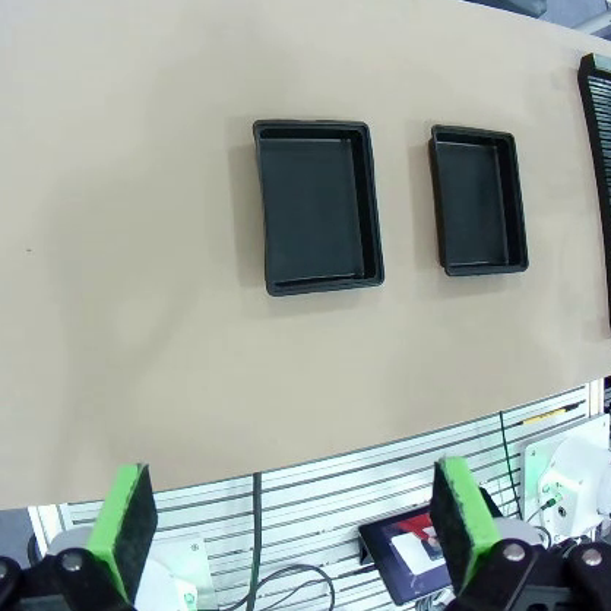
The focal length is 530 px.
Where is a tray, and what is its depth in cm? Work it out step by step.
Pixel: (316, 164)
Edges: (263, 208), (374, 199)
Span in pixels = √((374 − 263)² + (208 − 199)²) = 111 px
Actual span ≈ 12.7 cm
Distance = focal length × actual span / span in pixels = 530 × 12.7 / 111 = 60.6 cm
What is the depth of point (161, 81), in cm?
53.1
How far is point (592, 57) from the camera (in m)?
0.690
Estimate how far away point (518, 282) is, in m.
0.691
